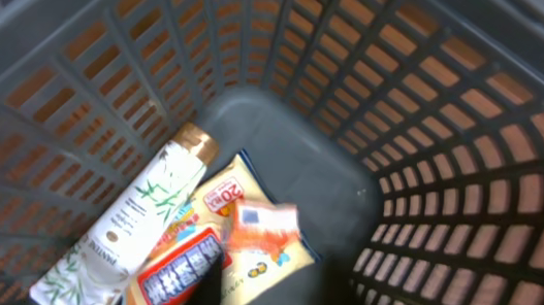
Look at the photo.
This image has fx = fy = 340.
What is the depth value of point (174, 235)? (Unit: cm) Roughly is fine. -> 33 cm.
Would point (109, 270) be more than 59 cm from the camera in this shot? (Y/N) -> N.
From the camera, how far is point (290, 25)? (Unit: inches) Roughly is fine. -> 11 in.
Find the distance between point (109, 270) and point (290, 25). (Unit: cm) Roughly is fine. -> 27 cm.
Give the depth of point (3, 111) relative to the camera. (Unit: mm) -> 163 mm.
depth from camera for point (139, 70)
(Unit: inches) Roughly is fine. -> 9 in.
